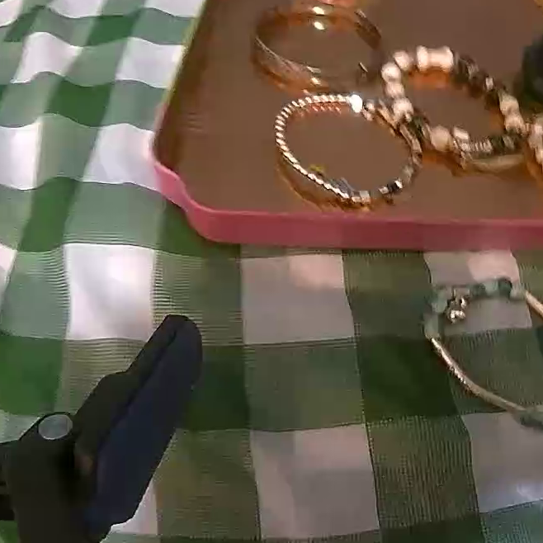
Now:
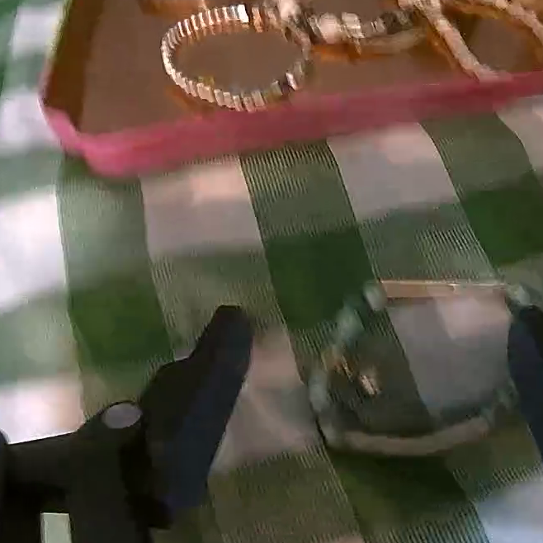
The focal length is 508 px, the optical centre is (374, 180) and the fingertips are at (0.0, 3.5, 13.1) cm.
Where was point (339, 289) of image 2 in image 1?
[418, 397]
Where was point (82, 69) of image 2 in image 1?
[190, 118]
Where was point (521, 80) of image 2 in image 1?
out of view
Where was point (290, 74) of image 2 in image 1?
[399, 180]
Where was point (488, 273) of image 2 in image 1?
out of view
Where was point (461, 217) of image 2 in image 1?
[534, 347]
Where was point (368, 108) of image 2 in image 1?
[465, 227]
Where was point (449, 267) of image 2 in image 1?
[517, 393]
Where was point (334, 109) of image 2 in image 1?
[434, 222]
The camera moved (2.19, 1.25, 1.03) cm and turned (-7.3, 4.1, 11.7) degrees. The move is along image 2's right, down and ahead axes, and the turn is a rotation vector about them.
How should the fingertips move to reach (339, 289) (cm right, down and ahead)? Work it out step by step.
In image 1: (418, 397)
Lens distortion: too large to triangulate
Depth: about 13.2 cm
Right of the camera = (x - centre x) * depth / focal length = (339 - 374) * 13.2 / 508 = -0.9 cm
Down from the camera = (y - centre y) * depth / focal length = (289 - 180) * 13.2 / 508 = 2.8 cm
Offset = (right, down, depth) - fingertips = (-0.9, 2.8, 13.2) - (0.0, 3.5, 13.1) = (-0.9, -0.7, 0.1) cm
Between the fingers? yes
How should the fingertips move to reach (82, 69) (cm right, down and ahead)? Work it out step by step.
In image 1: (190, 118)
Lens distortion: too large to triangulate
Depth: about 16.7 cm
Right of the camera: about -11.1 cm
Down from the camera: about -4.2 cm
Offset = (right, down, depth) - fingertips = (-11.1, -4.2, 16.7) - (0.0, 3.5, 13.1) = (-11.1, -7.7, 3.6) cm
Between the fingers? no
